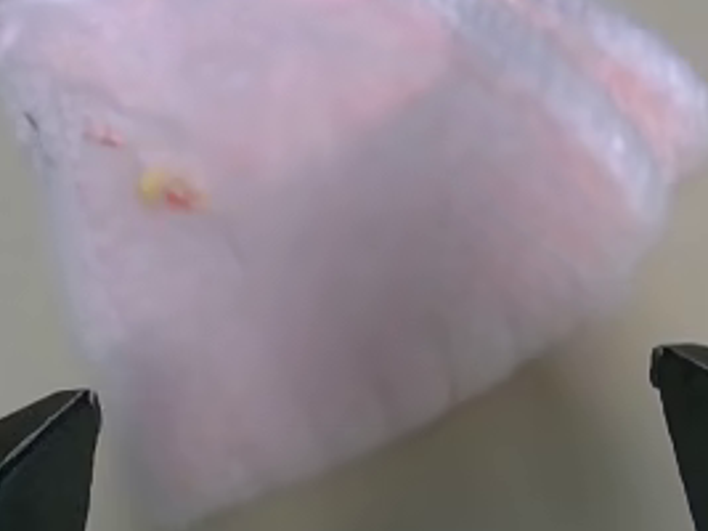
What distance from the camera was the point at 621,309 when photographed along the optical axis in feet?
0.692

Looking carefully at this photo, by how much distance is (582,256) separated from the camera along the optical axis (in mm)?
209

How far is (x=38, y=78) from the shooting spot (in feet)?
0.772

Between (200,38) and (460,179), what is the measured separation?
0.069 m

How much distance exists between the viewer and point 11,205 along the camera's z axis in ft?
0.746

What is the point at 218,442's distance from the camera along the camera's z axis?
194 millimetres

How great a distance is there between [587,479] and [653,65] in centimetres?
8.7

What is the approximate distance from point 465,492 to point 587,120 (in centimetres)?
7.8

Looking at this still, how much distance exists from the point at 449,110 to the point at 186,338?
0.074 meters

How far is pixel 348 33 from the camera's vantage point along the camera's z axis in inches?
9.36

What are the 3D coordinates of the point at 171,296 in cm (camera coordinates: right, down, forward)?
(-3.7, 0.6, 20.8)

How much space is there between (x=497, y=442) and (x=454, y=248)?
40 mm

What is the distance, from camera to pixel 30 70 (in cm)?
23.7

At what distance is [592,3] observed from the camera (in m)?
0.233

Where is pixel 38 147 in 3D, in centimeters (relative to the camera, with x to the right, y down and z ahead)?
(-7.0, -2.6, 22.9)

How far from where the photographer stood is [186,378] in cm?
19.9

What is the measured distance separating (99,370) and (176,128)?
0.186 ft

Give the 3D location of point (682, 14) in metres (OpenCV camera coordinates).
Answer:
(0.075, -0.057, 0.252)
